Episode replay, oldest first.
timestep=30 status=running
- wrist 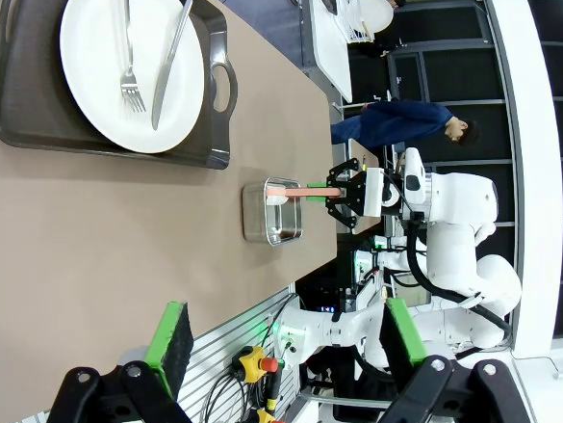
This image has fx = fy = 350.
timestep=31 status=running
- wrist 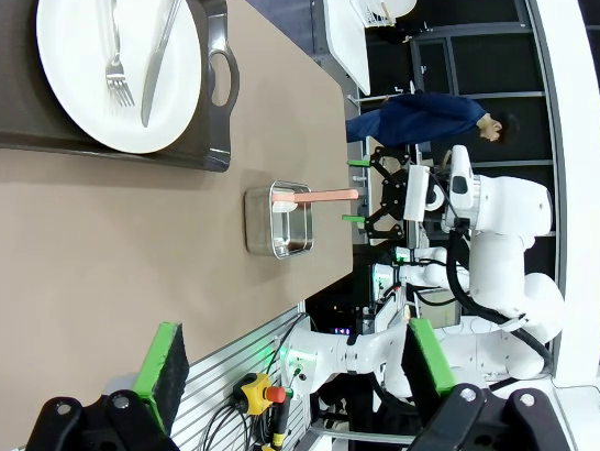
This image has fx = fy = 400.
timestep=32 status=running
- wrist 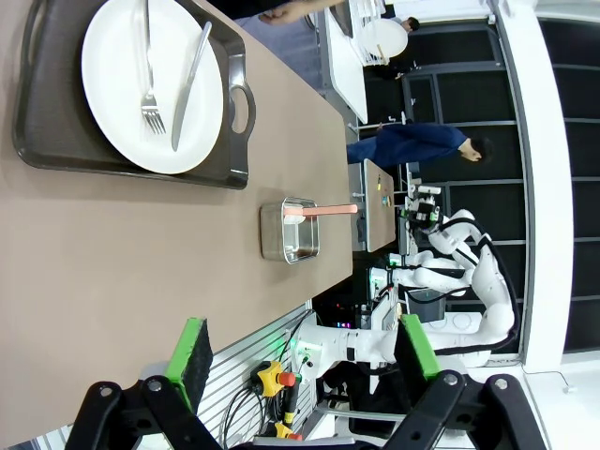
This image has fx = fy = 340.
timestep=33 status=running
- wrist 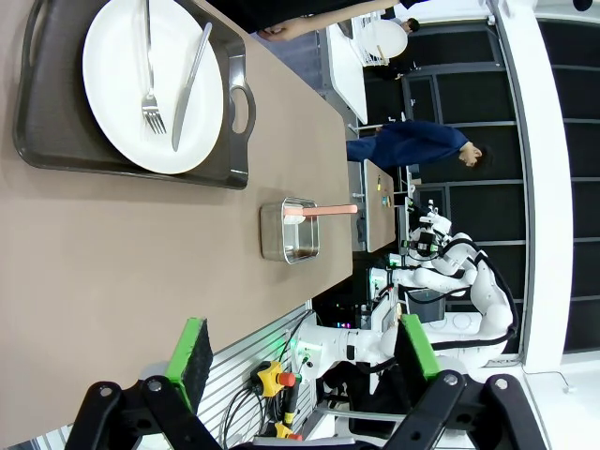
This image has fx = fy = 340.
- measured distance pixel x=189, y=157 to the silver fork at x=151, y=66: 14 cm
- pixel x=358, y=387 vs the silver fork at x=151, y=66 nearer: the silver fork at x=151, y=66
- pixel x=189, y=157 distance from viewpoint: 44 cm
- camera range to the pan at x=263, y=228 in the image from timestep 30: 62 cm
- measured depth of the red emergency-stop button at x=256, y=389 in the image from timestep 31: 84 cm
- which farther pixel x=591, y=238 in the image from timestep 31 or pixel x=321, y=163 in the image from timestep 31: pixel x=591, y=238 in the image from timestep 31
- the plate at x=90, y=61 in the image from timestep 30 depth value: 32 cm
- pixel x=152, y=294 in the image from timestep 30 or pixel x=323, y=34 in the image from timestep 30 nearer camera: pixel x=152, y=294 in the image from timestep 30
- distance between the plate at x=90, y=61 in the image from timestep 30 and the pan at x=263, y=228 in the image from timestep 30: 40 cm
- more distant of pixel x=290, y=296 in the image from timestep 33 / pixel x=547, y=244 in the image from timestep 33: pixel x=547, y=244 in the image from timestep 33
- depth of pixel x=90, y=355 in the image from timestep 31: 35 cm
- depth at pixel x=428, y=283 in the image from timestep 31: 217 cm
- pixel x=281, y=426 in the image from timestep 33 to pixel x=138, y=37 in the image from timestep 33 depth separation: 56 cm
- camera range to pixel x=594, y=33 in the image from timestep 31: 324 cm
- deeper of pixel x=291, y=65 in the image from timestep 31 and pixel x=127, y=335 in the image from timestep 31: pixel x=291, y=65 in the image from timestep 31
